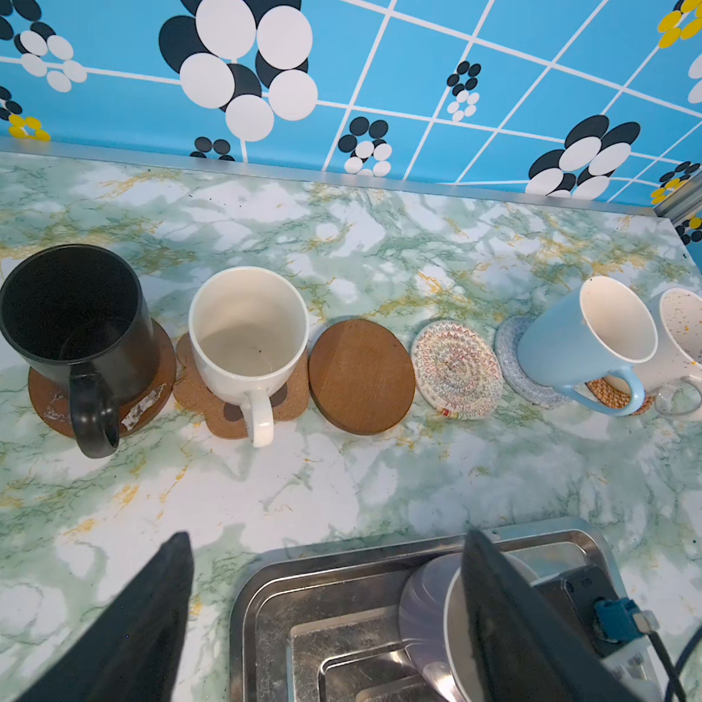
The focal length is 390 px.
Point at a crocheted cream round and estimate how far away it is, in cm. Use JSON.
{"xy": [457, 370], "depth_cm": 41.9}
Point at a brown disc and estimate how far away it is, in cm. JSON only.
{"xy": [360, 376], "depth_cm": 38.6}
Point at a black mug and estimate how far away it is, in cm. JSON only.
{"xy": [71, 316], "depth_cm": 30.8}
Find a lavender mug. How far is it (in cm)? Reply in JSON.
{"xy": [429, 607], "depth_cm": 27.3}
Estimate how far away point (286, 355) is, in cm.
31.1
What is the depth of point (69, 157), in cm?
42.2
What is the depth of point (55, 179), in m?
0.41
